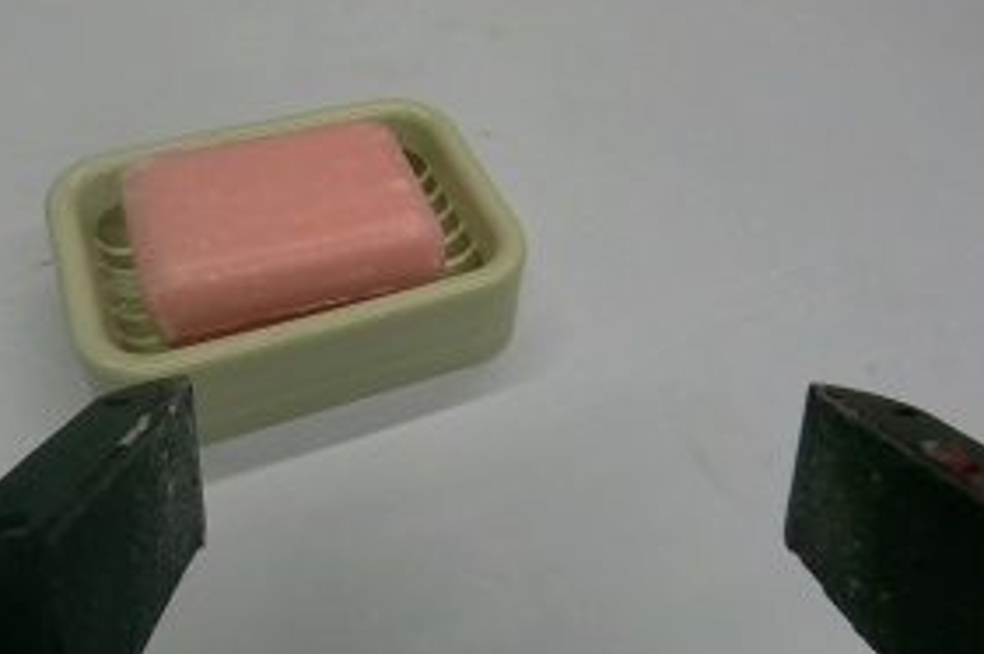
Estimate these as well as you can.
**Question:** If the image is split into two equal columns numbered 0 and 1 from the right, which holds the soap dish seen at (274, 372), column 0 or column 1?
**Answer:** column 1

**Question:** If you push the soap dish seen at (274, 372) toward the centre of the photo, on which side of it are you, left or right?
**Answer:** left

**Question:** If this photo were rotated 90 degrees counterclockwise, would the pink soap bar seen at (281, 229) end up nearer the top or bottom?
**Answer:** bottom

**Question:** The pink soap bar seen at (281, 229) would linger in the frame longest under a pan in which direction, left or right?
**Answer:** left

